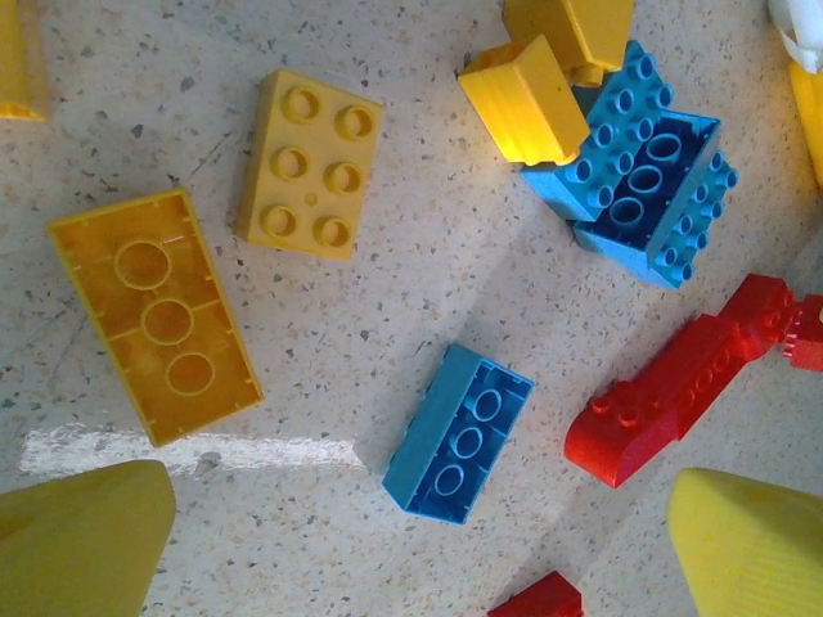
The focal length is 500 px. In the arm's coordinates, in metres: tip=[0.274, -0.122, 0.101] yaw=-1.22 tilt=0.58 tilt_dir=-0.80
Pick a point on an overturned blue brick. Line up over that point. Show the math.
Overturned blue brick: pixel (458, 432)
Where the gripper would land: (281, 352)
Gap right in the picture ≈ 0.058 m
Gap up in the picture ≈ -0.035 m
Picture right, in the arm's axes = (cos(yaw), sin(yaw)) = (cos(-1.22), sin(-1.22)) = (0.344, -0.939)
Picture up, in the arm's axes = (-sin(yaw), cos(yaw)) = (0.939, 0.344)
Move = gap right · picture right + gap up · picture up = 0.058 · (0.344, -0.939) + (-0.035) · (0.939, 0.344) = (-0.013, -0.067) m
New position = tip + move = (0.274, -0.122) + (-0.013, -0.067) = (0.261, -0.189) m
Distance to move = √((-0.013)² + (-0.067)²) = 0.068 m
Lined up to begin with (within 0.02 m)? 0.068 ≥ 0.02, so no
